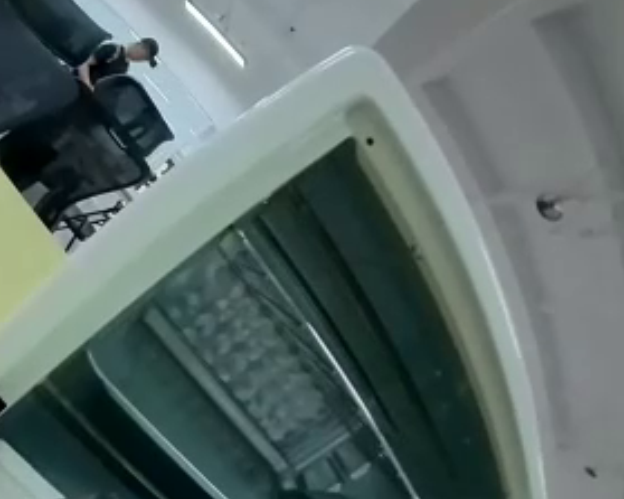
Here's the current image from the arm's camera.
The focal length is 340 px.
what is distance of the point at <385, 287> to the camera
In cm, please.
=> Approx. 19.7 centimeters.
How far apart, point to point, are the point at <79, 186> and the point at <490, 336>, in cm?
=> Approx. 141.1 centimeters.
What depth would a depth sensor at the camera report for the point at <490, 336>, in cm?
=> Approx. 16.1 centimeters.
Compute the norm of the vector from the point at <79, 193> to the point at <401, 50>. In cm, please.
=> Approx. 151.5 centimeters.
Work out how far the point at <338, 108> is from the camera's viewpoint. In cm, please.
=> Approx. 13.0 centimeters.
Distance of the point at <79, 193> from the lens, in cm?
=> Approx. 116.2 centimeters.
